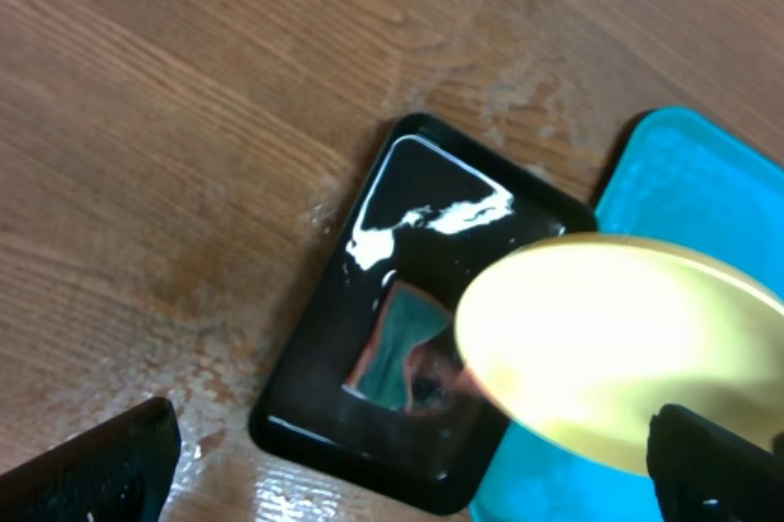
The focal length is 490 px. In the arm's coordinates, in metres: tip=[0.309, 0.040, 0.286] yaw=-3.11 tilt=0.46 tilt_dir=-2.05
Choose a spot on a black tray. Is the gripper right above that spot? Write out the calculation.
Black tray: pixel (454, 207)
Going straight down, the gripper lands at: (325, 274)
Offset right in the image ≈ 0.104 m
Offset up in the image ≈ 0.054 m
Image right, in the arm's axes = (cos(yaw), sin(yaw)) = (cos(-3.11), sin(-3.11)) = (-1.000, -0.032)
Image up, in the arm's axes = (-sin(yaw), cos(yaw)) = (0.032, -1.000)
Move = offset right × image right + offset up × image up = 0.104 × (-1.000, -0.032) + 0.054 × (0.032, -1.000) = (-0.102, -0.057) m
Goal = tip + move = (0.309, 0.040) + (-0.102, -0.057) = (0.207, -0.017) m
Length of the move = √((-0.102)² + (-0.057)²) = 0.117 m
Lined up (within 0.02 m)? 0.117 ≥ 0.02, so no
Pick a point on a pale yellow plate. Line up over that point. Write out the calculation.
Pale yellow plate: pixel (614, 326)
Going straight down, the gripper lands at: (325, 274)
Offset right in the image ≈ 0.137 m
Offset up in the image ≈ -0.012 m
Image right, in the arm's axes = (cos(yaw), sin(yaw)) = (cos(-3.11), sin(-3.11)) = (-1.000, -0.032)
Image up, in the arm's axes = (-sin(yaw), cos(yaw)) = (0.032, -1.000)
Move = offset right × image right + offset up × image up = 0.137 × (-1.000, -0.032) + (-0.012) × (0.032, -1.000) = (-0.137, 0.008) m
Goal = tip + move = (0.309, 0.040) + (-0.137, 0.008) = (0.172, 0.048) m
Length of the move = √((-0.137)² + 0.008²) = 0.137 m
Lined up already (within 0.02 m)? 0.137 ≥ 0.02, so no
